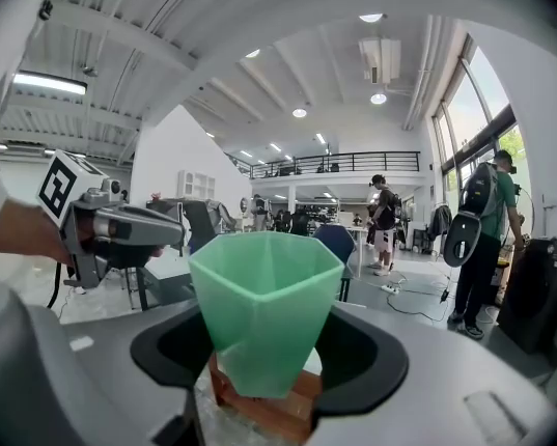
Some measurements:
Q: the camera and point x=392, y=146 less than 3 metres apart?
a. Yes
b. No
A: b
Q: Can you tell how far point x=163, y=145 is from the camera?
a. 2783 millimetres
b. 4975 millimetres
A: a
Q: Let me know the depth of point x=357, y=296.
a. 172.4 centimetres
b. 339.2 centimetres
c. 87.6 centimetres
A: a
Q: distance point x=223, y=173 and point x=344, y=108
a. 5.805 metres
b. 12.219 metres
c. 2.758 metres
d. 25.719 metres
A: a
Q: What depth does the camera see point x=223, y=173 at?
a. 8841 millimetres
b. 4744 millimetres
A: b
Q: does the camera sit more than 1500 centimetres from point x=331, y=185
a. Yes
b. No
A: b
